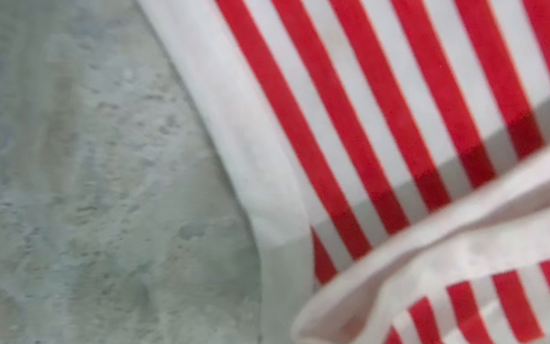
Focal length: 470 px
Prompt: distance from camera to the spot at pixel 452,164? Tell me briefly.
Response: 9.2 centimeters, roughly.

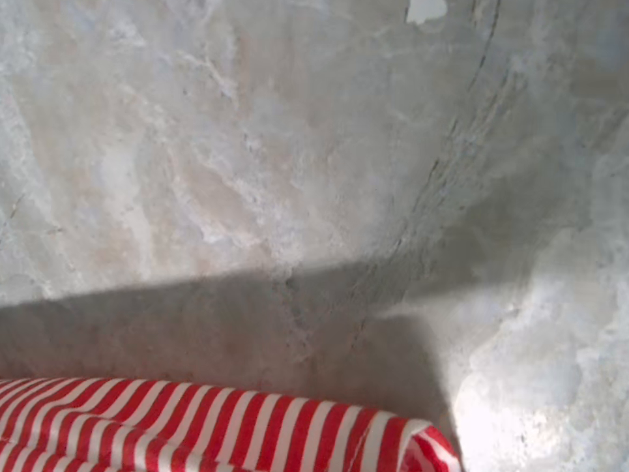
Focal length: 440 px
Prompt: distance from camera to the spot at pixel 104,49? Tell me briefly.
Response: 13.2 centimeters, roughly.

